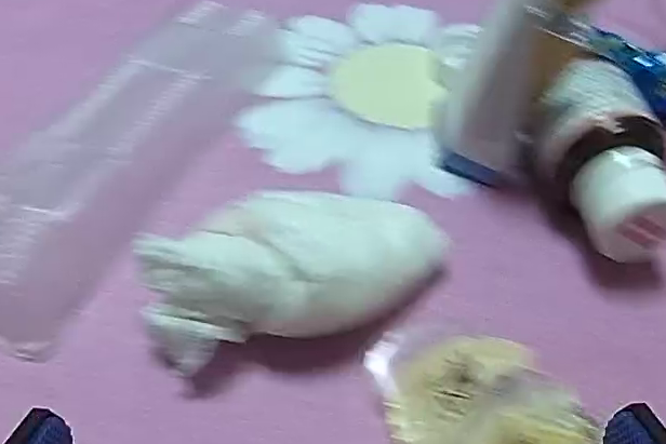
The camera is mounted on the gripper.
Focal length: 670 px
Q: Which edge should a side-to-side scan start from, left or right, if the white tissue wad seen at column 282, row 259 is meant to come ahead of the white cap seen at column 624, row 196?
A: left
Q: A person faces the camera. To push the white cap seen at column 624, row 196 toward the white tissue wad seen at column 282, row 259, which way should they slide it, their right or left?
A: right
